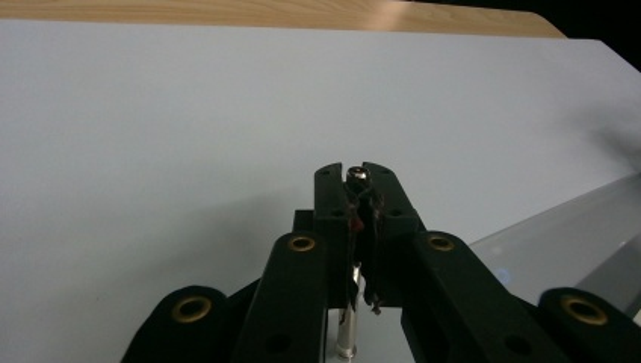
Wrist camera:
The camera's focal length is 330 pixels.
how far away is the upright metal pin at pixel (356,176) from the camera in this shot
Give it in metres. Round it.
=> 0.10 metres
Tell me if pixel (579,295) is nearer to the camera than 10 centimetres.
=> yes
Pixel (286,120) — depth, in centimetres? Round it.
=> 18 centimetres
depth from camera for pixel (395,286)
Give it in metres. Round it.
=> 0.08 metres
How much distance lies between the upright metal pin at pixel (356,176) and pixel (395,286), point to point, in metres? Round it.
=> 0.03 metres
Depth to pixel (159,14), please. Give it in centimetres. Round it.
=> 22 centimetres
